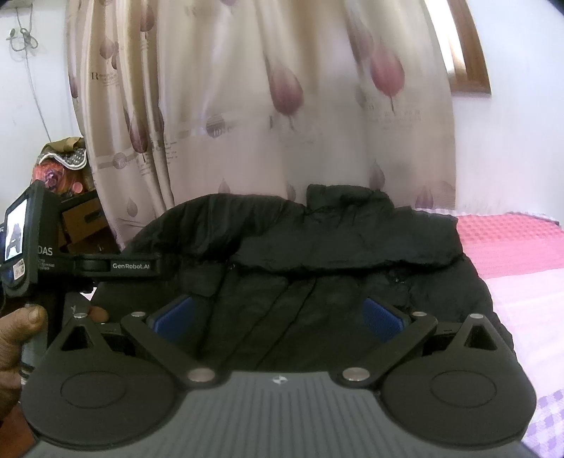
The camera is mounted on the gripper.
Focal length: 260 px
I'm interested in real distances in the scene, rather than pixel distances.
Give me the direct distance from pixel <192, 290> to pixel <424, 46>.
0.754 metres.
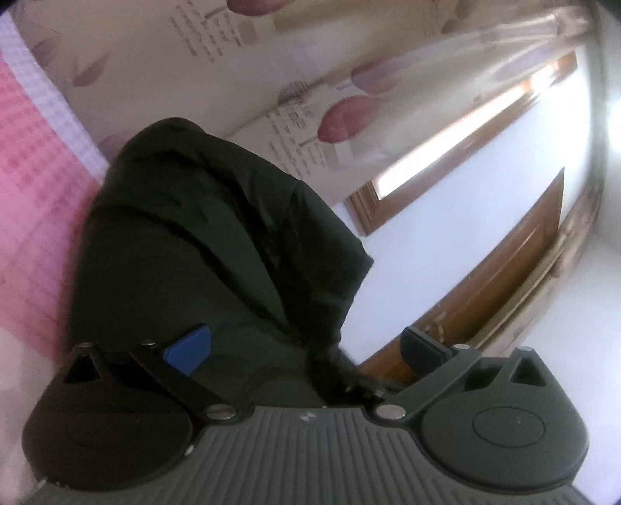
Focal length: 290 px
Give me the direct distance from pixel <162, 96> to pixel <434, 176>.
0.720 metres.
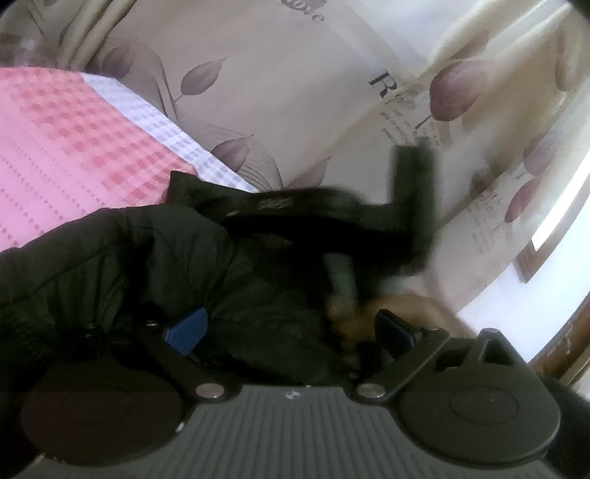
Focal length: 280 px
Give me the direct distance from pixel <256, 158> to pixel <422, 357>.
0.428 metres.
